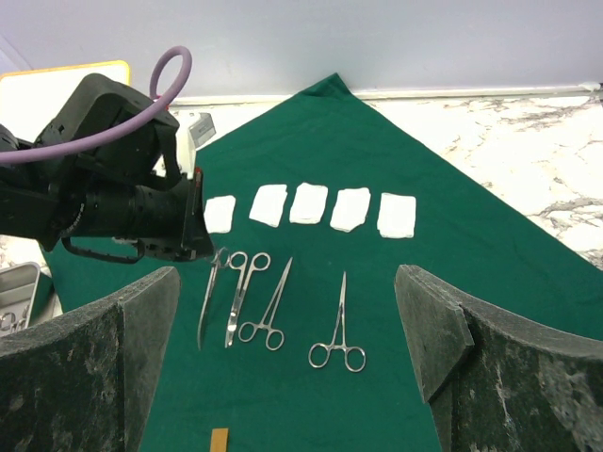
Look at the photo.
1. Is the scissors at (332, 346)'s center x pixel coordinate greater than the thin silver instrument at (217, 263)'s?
Yes
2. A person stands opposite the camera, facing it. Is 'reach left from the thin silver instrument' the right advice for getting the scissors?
Yes
